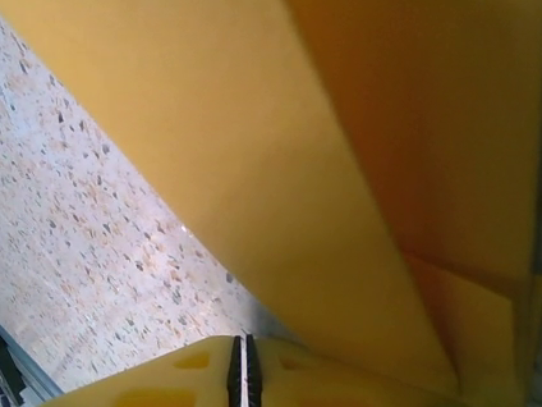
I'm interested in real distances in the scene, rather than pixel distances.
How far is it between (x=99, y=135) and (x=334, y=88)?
0.061m

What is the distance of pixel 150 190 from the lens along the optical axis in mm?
95

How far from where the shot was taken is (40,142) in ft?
0.403

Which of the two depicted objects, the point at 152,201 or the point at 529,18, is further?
the point at 152,201

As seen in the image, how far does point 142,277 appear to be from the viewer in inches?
4.67

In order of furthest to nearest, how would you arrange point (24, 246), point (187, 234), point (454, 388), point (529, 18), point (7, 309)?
point (7, 309)
point (24, 246)
point (187, 234)
point (454, 388)
point (529, 18)

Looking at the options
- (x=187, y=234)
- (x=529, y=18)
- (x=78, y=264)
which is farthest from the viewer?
(x=78, y=264)

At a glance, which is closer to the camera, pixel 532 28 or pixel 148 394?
pixel 532 28

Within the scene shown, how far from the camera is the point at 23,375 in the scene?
1.119 feet

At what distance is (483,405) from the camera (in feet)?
0.214

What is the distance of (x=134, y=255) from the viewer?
4.54 inches

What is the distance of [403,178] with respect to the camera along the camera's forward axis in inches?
2.25

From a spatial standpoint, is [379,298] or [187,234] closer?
[379,298]

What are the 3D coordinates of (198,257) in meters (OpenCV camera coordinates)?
(-0.014, 0.010, 0.096)

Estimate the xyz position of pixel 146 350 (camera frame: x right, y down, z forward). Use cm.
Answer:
(-3.5, 4.1, 14.1)

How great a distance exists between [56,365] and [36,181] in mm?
137

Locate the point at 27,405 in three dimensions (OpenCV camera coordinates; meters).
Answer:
(-0.190, 0.157, 0.385)

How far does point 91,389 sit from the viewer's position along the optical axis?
0.069 meters

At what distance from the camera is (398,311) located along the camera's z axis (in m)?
0.066

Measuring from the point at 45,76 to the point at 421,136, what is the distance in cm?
8.4

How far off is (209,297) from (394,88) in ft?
0.208

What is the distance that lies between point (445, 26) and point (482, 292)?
30mm

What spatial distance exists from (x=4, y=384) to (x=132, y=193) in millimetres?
321
